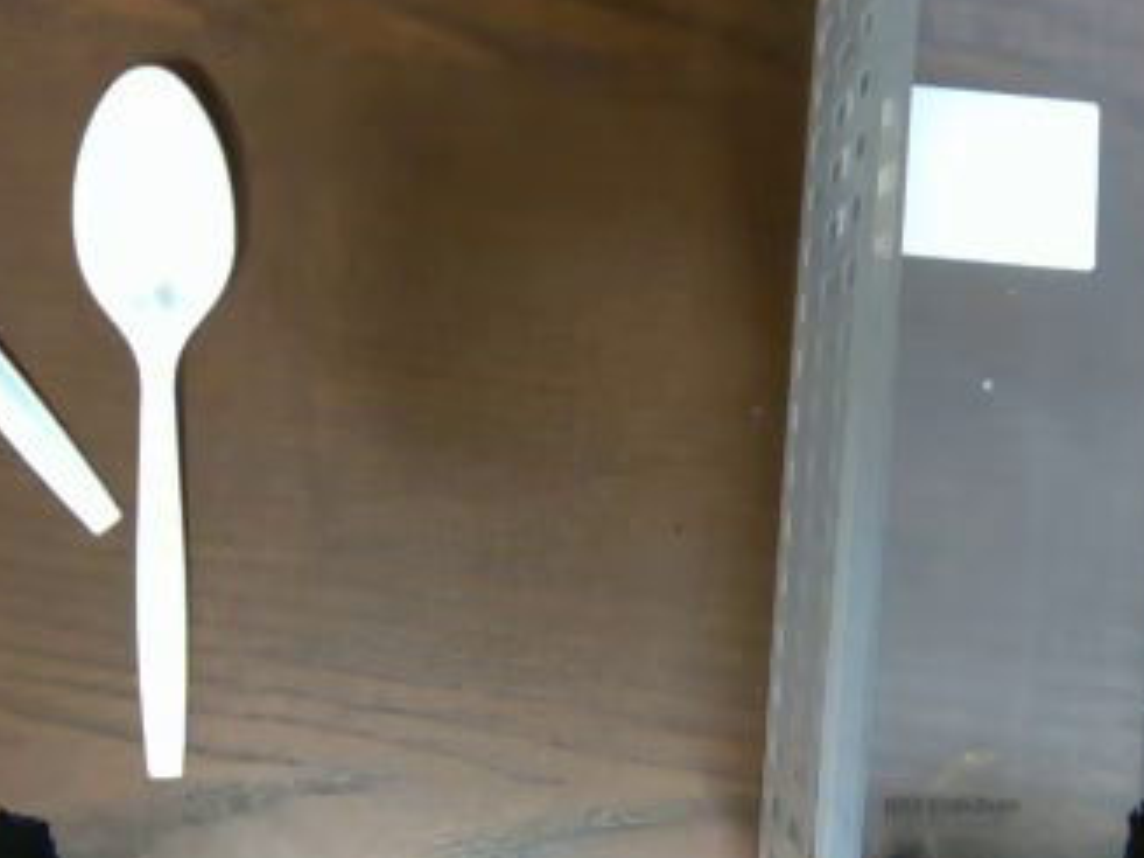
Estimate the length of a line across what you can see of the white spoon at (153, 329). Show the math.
Actual size ≈ 17.3 cm
Edge pixels: (153, 68), (153, 775)
Size in the image = 775 - 68 = 707 px
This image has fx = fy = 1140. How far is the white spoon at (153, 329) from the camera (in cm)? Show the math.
Depth = focal length × actual size / size in the image = 1140 × 17.3 / 707 = 27.9 cm
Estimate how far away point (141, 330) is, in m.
0.278
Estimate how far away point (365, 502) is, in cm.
28.4
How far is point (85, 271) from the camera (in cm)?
27.6
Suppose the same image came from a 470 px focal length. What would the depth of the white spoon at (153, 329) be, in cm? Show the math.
Depth = focal length × actual size / size in the image = 470 × 17.3 / 707 = 11.5 cm
